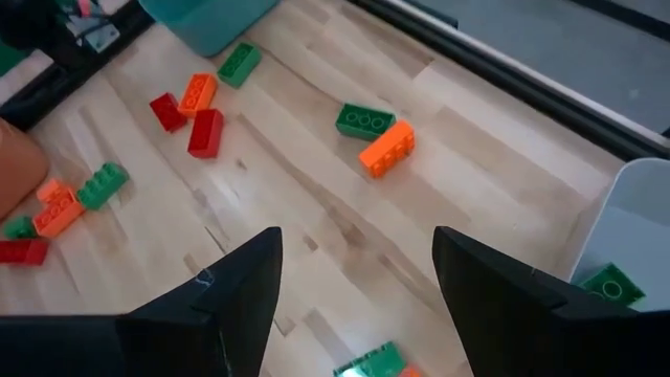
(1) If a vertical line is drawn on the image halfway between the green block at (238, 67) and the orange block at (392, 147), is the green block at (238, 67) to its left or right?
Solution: Left.
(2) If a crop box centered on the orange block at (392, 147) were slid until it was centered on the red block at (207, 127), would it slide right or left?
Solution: Left.
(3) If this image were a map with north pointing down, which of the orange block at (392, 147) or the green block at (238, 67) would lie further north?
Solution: The orange block.
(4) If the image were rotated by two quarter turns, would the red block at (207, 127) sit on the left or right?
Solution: Right.
